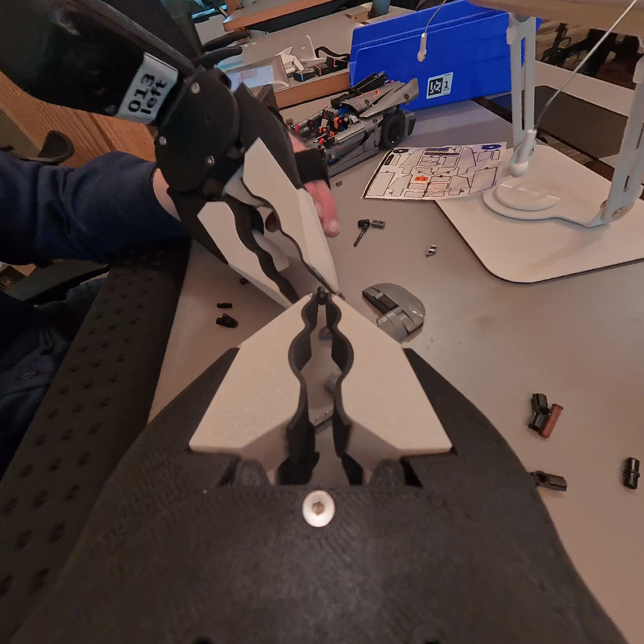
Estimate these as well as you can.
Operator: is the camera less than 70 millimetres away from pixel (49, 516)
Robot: No.
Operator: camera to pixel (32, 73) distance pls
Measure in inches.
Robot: ~4.3 inches.
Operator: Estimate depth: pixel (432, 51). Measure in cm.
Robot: ~43.8 centimetres.
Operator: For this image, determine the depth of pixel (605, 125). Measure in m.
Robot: ~0.363 metres.
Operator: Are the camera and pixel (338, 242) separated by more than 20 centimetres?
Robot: Yes.
